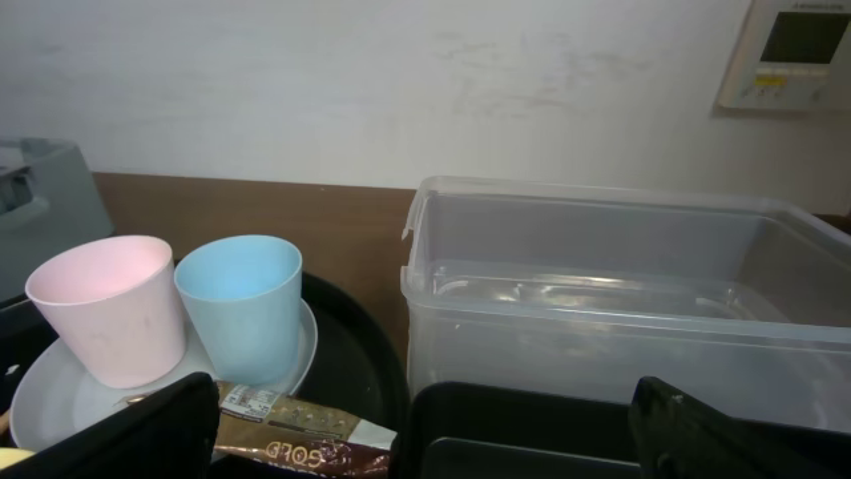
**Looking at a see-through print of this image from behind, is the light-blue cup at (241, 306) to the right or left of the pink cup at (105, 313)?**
Left.

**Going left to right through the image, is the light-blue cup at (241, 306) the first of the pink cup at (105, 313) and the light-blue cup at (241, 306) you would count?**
No.

